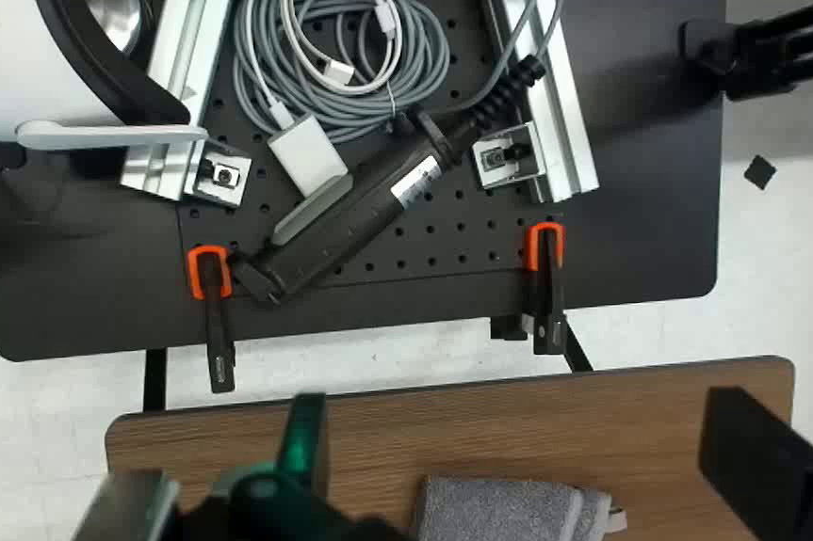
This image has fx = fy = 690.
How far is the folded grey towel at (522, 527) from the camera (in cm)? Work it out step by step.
Actual size ~ 18.8 cm
Endpoints: (413, 522), (611, 532)
Size in pixels = sqrt((611 - 413)**2 + (532 - 522)**2) = 198 px
Distance = focal length * actual size / size in pixels = 690 * 18.8 / 198 = 65.5 cm
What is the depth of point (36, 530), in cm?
123.8
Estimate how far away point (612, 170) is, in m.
0.585
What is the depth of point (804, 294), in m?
1.470
